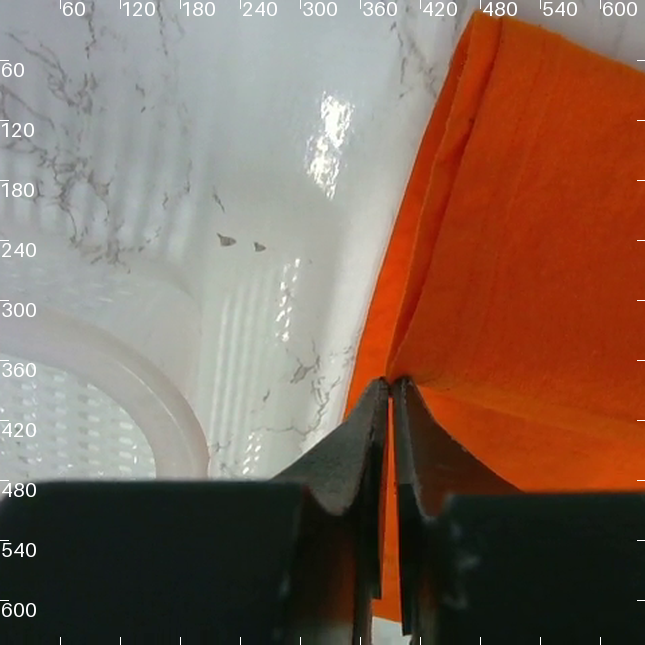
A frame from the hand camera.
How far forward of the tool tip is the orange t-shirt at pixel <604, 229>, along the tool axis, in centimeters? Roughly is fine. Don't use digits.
Six centimetres

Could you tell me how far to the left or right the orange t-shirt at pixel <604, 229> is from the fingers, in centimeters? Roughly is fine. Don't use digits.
Seven centimetres right

